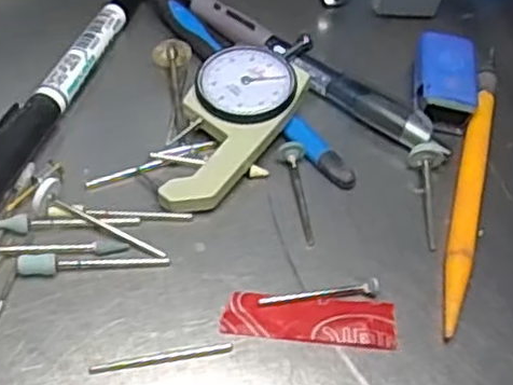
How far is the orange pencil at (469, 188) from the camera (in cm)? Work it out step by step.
Edge pixels: (491, 70), (445, 341)
Physical size across the line of sight: about 10.0 cm
Size in the image = sqrt((491 - 445)^2 + (341 - 70)^2) = 275 px
Focal length: about 740 px
Depth = focal length * physical size / size in the image = 740 * 10.0 / 275 = 26.9 cm
